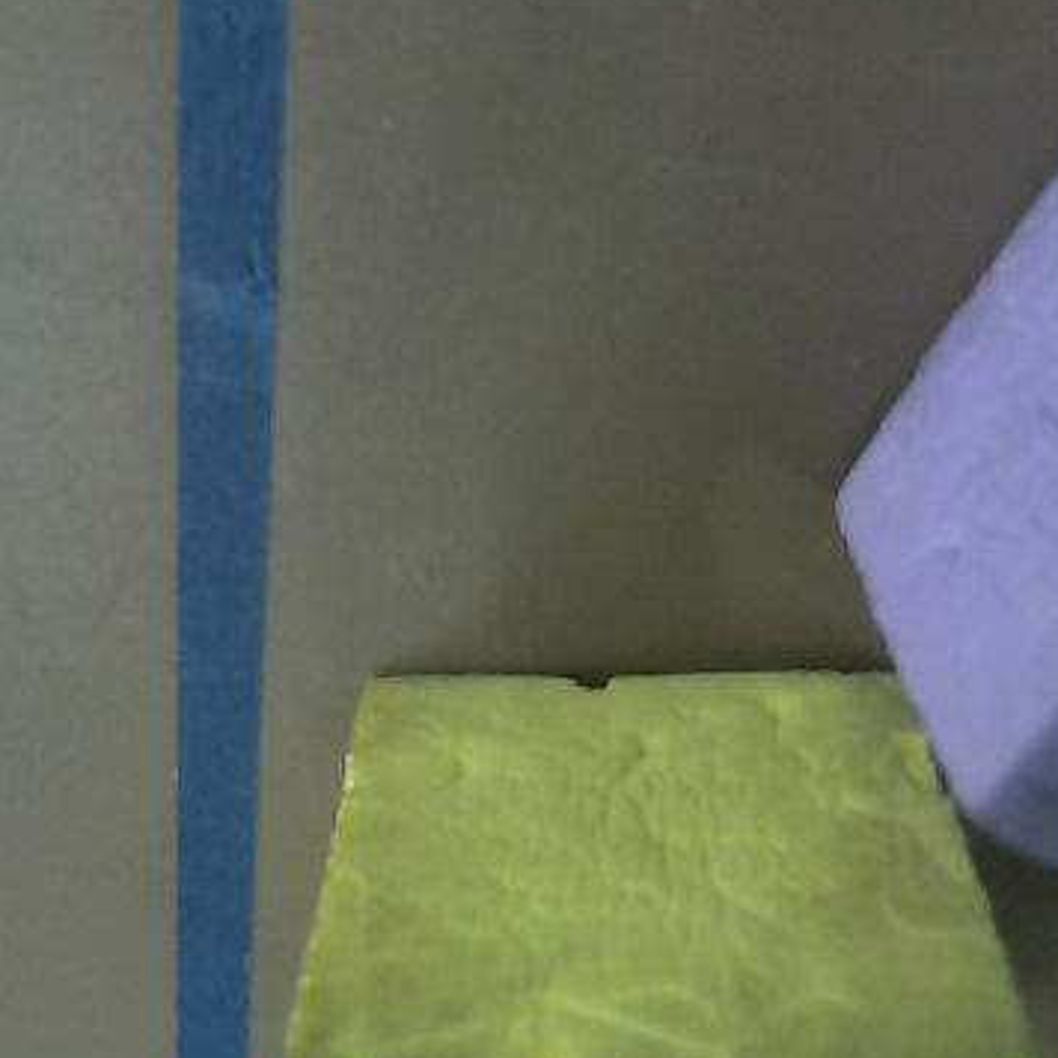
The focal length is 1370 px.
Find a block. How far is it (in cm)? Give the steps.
Location: (661, 1056)
Endpoints: (298, 1005), (1017, 1005)
Apparent size = 1017 − 298 = 719 px
True size ≈ 5.9 cm
Depth = focal length × true size ÷ apparent size = 1370 × 5.9 ÷ 719 = 11.2 cm
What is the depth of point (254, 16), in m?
0.125
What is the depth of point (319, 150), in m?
0.131
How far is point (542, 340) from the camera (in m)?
0.139
